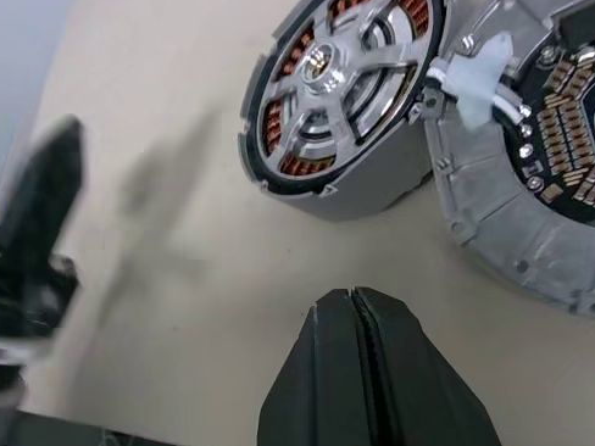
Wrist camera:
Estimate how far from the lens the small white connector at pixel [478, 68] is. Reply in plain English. 12 cm from the camera.
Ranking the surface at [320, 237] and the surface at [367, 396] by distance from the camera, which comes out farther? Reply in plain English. The surface at [320, 237].
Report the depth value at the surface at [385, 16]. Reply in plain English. Its depth is about 15 cm.
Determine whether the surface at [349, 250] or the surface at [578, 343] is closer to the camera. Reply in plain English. The surface at [578, 343] is nearer.
